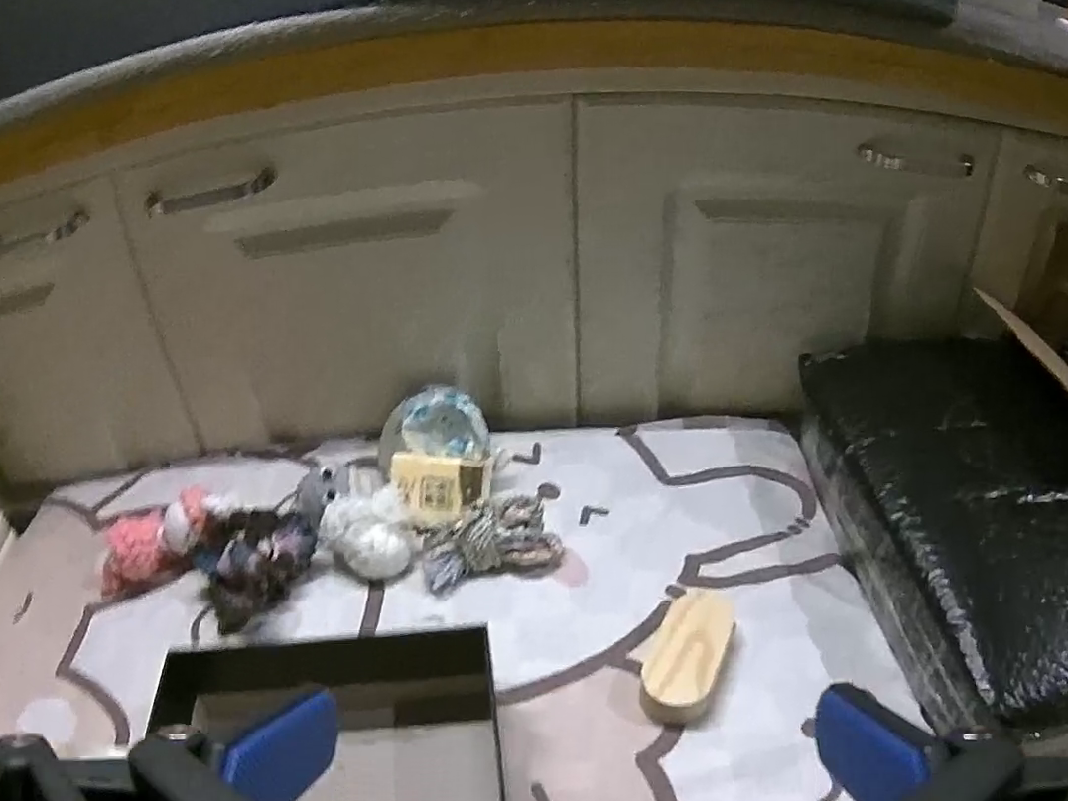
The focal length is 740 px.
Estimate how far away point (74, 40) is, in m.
0.323
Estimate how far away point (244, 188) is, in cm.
44.1
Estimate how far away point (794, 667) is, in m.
0.458
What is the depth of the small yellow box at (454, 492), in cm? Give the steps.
Actual size ≈ 7.0 cm
Edges: (396, 487), (488, 495)
Size in the image = √((488 − 396)² + (495 − 487)²) = 92 px
Distance from the camera = focal length × actual size ÷ size in the image = 740 × 7.0 ÷ 92 = 56.3 cm
